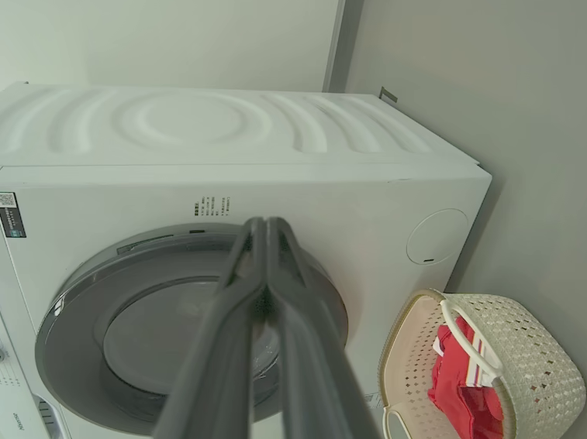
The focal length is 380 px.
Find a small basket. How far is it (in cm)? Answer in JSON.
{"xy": [536, 382], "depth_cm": 43.3}
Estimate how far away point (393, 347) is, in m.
0.613
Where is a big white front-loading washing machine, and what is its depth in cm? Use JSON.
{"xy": [75, 201], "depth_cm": 45.7}
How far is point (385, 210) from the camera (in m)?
0.537
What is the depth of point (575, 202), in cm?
45.9
